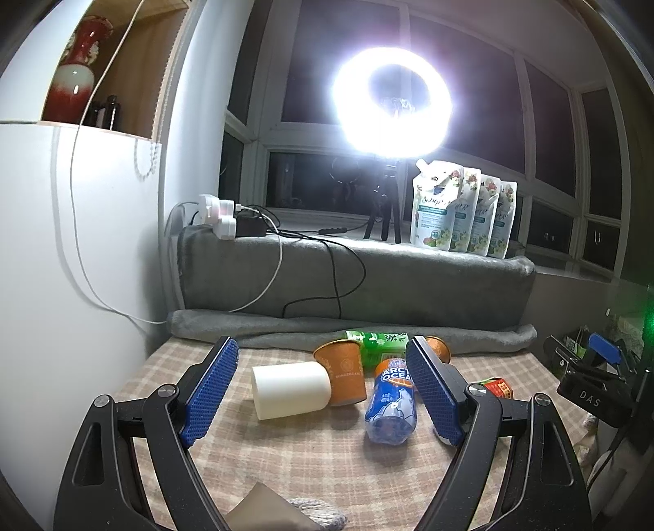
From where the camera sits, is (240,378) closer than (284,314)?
Yes

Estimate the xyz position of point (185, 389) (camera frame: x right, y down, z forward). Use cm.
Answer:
(-5.0, 4.3, 7.5)

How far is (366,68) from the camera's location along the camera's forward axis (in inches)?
16.78

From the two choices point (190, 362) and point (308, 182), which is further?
point (308, 182)

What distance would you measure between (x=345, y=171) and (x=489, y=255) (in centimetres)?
82.2

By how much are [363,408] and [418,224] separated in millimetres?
449

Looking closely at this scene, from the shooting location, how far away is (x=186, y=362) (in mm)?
374

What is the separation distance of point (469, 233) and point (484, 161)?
0.913m

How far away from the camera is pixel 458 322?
1.632 feet

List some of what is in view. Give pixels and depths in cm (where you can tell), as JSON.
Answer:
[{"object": "orange paper cup", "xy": [342, 375], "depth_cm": 31.6}, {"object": "white cup", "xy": [290, 389], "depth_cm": 28.1}, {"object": "white cabinet", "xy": [73, 286]}, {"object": "blue bottle", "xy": [392, 398], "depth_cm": 26.9}]

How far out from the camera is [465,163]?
110.9 centimetres

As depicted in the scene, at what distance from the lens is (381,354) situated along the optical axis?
1.317 ft

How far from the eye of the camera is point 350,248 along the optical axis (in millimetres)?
461

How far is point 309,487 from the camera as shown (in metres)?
0.197

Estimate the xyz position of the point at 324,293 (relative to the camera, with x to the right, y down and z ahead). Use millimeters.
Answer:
(4, 41, 478)

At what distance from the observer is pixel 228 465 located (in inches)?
8.13

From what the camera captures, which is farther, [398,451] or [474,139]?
[474,139]

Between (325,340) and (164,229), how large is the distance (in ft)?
1.331
